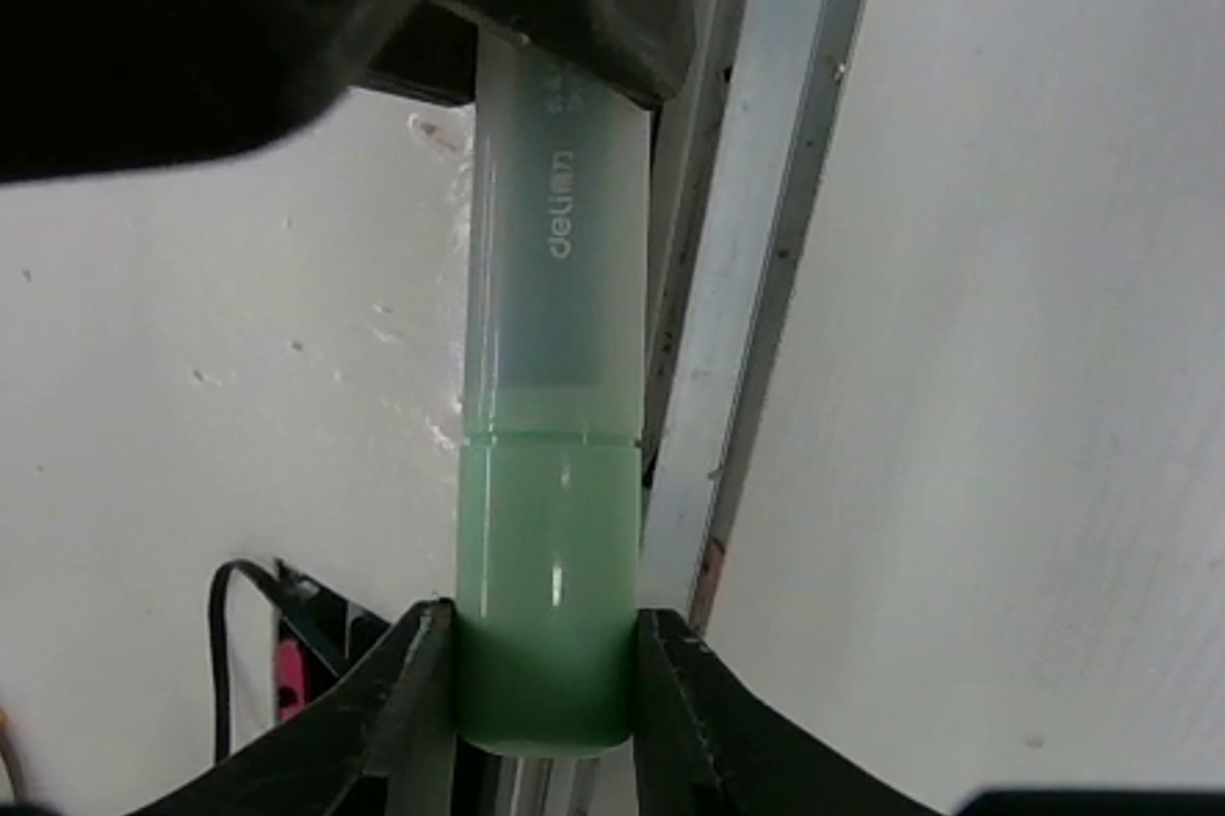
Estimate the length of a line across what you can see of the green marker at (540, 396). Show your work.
Actual size ≈ 2.3 cm
Opposite edges: (465, 394), (642, 399)
Apparent size = √((642 - 465)² + (399 - 394)²) = 177 px
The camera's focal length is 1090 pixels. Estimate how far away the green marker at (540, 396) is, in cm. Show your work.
Depth = focal length × actual size / apparent size = 1090 × 2.3 / 177 = 14.2 cm
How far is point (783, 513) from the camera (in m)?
0.299
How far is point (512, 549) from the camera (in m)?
0.134
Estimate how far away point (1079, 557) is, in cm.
25.7
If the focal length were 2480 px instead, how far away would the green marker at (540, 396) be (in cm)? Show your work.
Depth = focal length × actual size / apparent size = 2480 × 2.3 / 177 = 32.2 cm
